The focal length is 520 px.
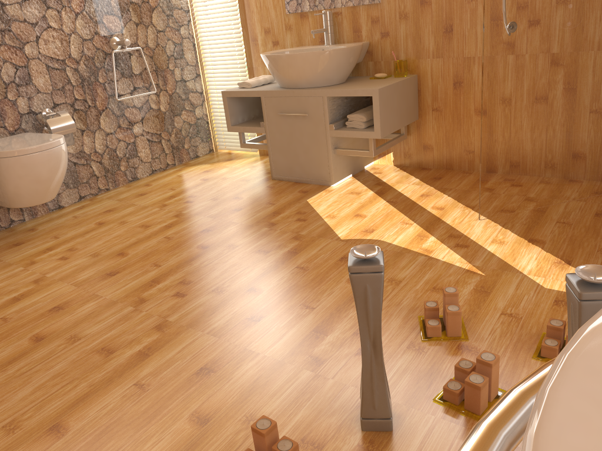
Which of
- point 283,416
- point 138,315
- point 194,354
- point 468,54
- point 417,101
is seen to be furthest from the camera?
point 417,101

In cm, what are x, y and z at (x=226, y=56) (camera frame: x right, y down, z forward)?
(-55, -125, 387)

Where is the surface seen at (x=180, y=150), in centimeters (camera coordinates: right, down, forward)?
(-92, -57, 398)

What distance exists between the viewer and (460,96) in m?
2.99

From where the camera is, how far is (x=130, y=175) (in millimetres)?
3650

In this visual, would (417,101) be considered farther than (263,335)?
Yes

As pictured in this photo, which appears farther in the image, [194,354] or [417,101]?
[417,101]

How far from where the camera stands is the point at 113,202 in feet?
10.8

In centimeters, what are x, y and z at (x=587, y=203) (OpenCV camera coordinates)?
(136, -10, 247)

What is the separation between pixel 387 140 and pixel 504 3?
1384 millimetres

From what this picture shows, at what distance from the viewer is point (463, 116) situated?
302 centimetres

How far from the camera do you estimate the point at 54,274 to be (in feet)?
7.78

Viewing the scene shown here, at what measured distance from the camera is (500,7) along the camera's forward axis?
6.70 ft

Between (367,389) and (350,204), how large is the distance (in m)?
1.64

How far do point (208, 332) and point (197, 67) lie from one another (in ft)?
9.10

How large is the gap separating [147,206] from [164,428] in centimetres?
198

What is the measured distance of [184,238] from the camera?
8.57 ft

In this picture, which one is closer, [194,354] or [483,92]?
[194,354]

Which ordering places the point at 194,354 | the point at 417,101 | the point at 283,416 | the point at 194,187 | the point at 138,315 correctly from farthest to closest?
the point at 194,187 → the point at 417,101 → the point at 138,315 → the point at 194,354 → the point at 283,416

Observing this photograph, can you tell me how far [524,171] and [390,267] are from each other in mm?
801

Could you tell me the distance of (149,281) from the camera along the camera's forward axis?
2.20 metres

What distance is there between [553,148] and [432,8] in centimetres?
111

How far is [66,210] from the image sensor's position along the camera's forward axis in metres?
3.25
